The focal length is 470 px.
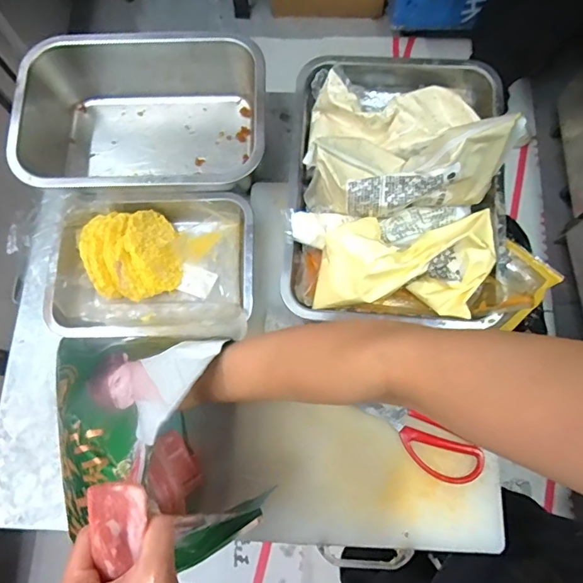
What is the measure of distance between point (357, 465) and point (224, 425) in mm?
158

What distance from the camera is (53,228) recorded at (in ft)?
1.896

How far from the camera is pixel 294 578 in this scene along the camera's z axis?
1.180 meters

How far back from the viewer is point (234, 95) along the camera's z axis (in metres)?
0.671

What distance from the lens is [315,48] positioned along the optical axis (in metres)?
1.585

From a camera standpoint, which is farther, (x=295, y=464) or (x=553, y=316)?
(x=553, y=316)

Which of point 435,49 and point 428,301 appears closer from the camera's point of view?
point 428,301

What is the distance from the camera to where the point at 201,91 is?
66.6 cm

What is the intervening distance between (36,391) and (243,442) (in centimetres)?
27.2

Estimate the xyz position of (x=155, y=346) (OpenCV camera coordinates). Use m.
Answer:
(-0.134, 0.054, 0.461)

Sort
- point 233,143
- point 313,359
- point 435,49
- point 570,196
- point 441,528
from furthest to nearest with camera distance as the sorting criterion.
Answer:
point 435,49 > point 570,196 > point 233,143 > point 441,528 > point 313,359

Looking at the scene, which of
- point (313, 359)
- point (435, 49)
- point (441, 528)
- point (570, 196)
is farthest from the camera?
point (435, 49)

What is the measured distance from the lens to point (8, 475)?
21.95 inches

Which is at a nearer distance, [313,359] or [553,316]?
[313,359]

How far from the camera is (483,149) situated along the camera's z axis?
49.4 cm

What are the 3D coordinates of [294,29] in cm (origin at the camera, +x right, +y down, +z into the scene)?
(1.2, -91.5, 163.6)

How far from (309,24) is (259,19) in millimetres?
174

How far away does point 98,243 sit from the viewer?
0.572 metres

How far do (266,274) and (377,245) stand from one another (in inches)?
6.10

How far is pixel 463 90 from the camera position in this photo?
632 mm

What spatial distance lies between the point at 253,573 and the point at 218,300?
3.003 ft

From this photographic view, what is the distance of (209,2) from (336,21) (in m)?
0.435

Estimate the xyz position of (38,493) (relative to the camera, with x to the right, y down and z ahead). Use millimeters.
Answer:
(-299, 239, 555)
